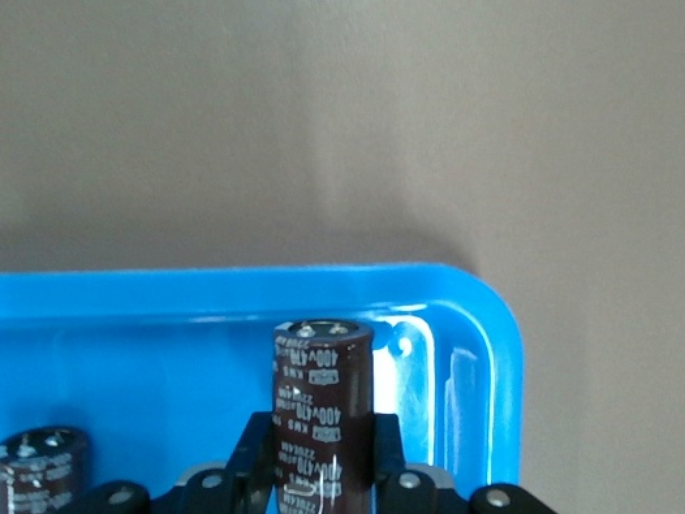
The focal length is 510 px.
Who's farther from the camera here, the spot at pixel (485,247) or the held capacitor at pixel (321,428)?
spot at pixel (485,247)
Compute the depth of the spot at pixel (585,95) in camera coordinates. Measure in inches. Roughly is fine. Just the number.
8
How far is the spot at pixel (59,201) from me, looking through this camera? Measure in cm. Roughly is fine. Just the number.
19
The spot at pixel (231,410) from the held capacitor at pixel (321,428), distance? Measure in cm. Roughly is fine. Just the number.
8
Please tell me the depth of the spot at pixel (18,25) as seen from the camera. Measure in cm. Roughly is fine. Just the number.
18
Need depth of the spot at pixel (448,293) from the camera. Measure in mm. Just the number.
169
